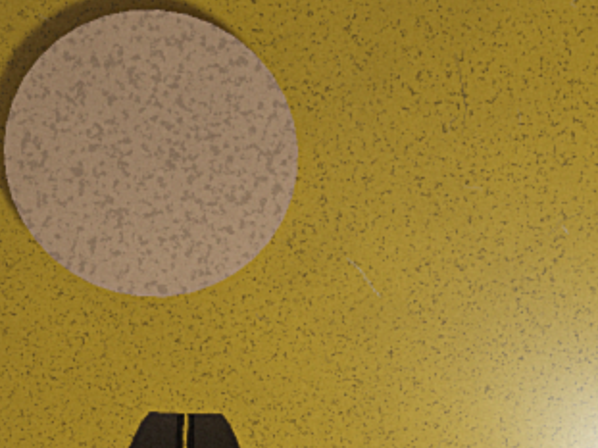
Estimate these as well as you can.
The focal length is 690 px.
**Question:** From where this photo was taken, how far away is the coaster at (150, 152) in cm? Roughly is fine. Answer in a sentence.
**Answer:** The coaster at (150, 152) is at a depth of 23 centimeters.

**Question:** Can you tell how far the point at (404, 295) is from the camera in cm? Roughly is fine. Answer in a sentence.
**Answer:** Looking through the camera, the point at (404, 295) is about 27 centimeters away.

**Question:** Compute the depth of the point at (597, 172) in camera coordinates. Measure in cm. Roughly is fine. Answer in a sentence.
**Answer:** The distance from the camera to the point at (597, 172) is 26 centimeters.

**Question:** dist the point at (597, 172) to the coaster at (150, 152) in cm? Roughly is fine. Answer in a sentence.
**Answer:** Measured point to point, the point at (597, 172) and the coaster at (150, 152) are 16 centimeters apart.

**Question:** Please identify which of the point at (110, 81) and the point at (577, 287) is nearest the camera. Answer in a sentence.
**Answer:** Between the point at (110, 81) and the point at (577, 287), the one closer to the camera is the point at (110, 81).

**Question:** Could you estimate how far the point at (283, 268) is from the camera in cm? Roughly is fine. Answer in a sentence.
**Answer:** The scene depth at the point at (283, 268) is 26 centimeters.

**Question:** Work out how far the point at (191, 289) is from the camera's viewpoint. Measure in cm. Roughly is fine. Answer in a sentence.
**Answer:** The camera is separated from the point at (191, 289) by 25 centimeters.

